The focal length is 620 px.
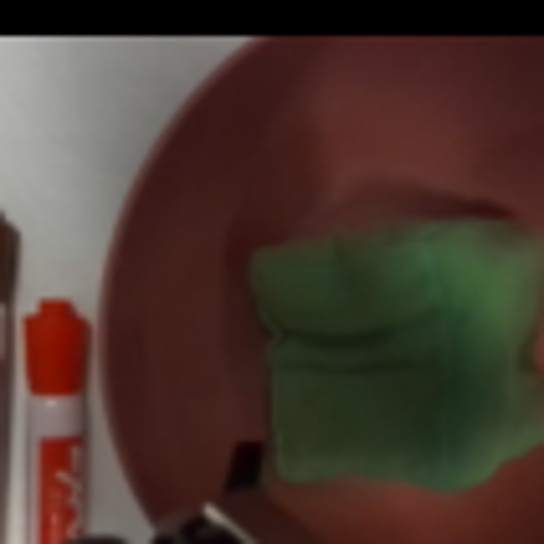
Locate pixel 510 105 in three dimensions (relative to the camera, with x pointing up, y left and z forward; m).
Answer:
(0.047, -0.068, 0.183)

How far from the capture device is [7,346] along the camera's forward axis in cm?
20.1

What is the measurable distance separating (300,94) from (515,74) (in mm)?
58

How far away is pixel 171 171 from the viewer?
0.503 ft

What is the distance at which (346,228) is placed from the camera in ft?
0.68

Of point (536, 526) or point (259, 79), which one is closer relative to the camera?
point (259, 79)

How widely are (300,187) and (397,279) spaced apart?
5.0cm

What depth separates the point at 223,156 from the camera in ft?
0.56

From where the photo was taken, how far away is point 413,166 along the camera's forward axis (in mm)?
204

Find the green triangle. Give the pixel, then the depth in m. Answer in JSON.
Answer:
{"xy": [402, 356], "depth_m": 0.169}

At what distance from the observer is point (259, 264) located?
0.19 meters

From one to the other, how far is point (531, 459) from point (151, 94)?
0.17 m

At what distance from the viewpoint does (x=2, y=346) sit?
194mm

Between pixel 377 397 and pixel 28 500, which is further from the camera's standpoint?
pixel 28 500

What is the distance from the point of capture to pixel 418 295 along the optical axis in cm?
16.4

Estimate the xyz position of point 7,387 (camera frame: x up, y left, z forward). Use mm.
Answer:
(-37, 84, 199)

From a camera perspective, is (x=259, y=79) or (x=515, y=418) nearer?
(x=259, y=79)

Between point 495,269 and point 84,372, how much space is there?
12.9cm
